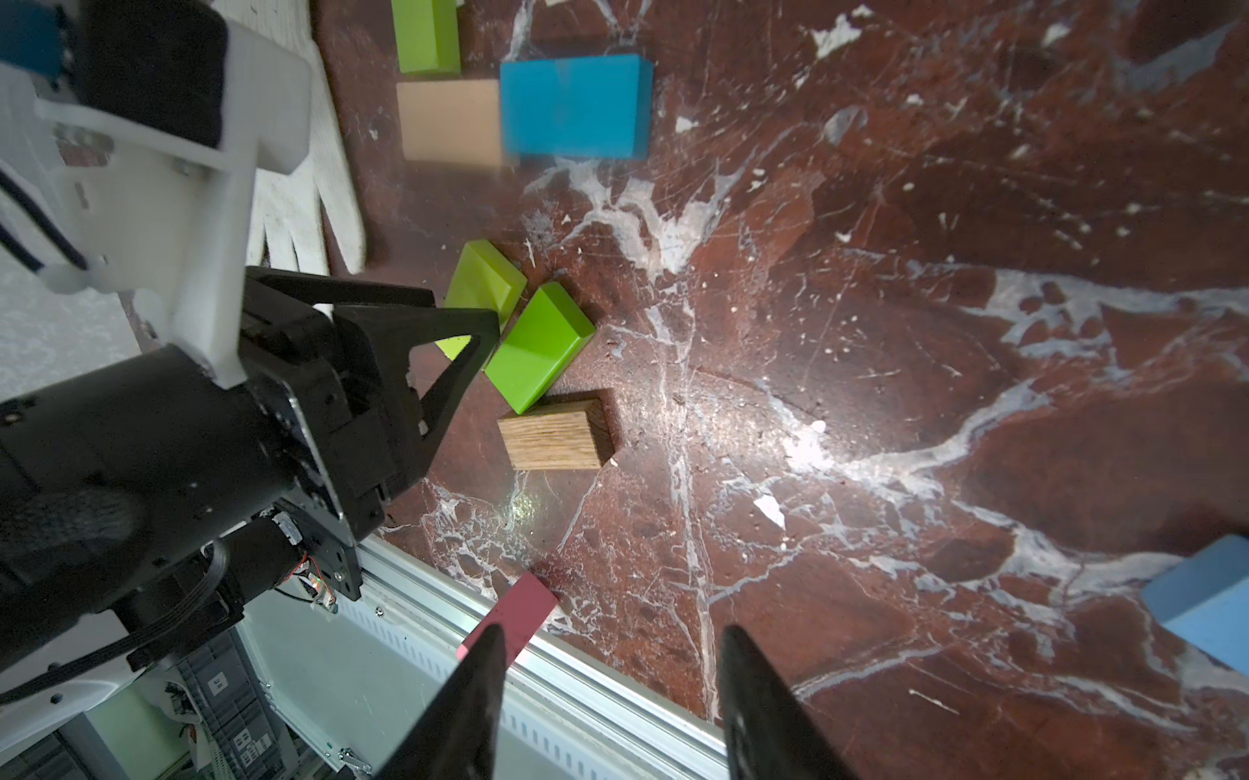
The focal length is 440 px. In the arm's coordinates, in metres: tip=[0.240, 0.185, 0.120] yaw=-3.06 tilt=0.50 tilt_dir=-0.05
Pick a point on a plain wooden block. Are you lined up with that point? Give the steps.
Plain wooden block: pixel (557, 437)
Where the gripper would land: (742, 422)
Gap right in the picture ~ -0.085 m
Gap up in the picture ~ -0.022 m
Picture right, in the arm's axes = (cos(yaw), sin(yaw)) = (cos(-3.06), sin(-3.06)) = (-0.997, -0.082)
Picture up, in the arm's axes = (-sin(yaw), cos(yaw)) = (0.082, -0.997)
Move = gap right * picture right + gap up * picture up = -0.085 * (-0.997, -0.082) + (-0.022) * (0.082, -0.997) = (0.083, 0.029) m
Goal = tip + move = (0.240, 0.185) + (0.083, 0.029) = (0.323, 0.214) m
Distance to move = sqrt(0.083**2 + 0.029**2) = 0.088 m
Lined up (within 0.02 m)? 0.088 >= 0.02, so no
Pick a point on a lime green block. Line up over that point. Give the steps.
Lime green block: pixel (553, 329)
Where the gripper would land: (742, 422)
Gap right in the picture ~ -0.084 m
Gap up in the picture ~ 0.031 m
Picture right, in the arm's axes = (cos(yaw), sin(yaw)) = (cos(-3.06), sin(-3.06)) = (-0.997, -0.082)
Picture up, in the arm's axes = (-sin(yaw), cos(yaw)) = (0.082, -0.997)
Move = gap right * picture right + gap up * picture up = -0.084 * (-0.997, -0.082) + 0.031 * (0.082, -0.997) = (0.086, -0.024) m
Goal = tip + move = (0.240, 0.185) + (0.086, -0.024) = (0.326, 0.161) m
Distance to move = sqrt(0.086**2 + (-0.024)**2) = 0.089 m
Already lined up (within 0.02 m)? 0.089 >= 0.02, so no
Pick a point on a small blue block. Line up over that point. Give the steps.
Small blue block: pixel (574, 104)
Where the gripper would land: (742, 422)
Gap right in the picture ~ -0.071 m
Gap up in the picture ~ 0.112 m
Picture right, in the arm's axes = (cos(yaw), sin(yaw)) = (cos(-3.06), sin(-3.06)) = (-0.997, -0.082)
Picture up, in the arm's axes = (-sin(yaw), cos(yaw)) = (0.082, -0.997)
Move = gap right * picture right + gap up * picture up = -0.071 * (-0.997, -0.082) + 0.112 * (0.082, -0.997) = (0.080, -0.106) m
Goal = tip + move = (0.240, 0.185) + (0.080, -0.106) = (0.320, 0.079) m
Distance to move = sqrt(0.080**2 + (-0.106)**2) = 0.133 m
Already lined up (within 0.02 m)? 0.133 >= 0.02, so no
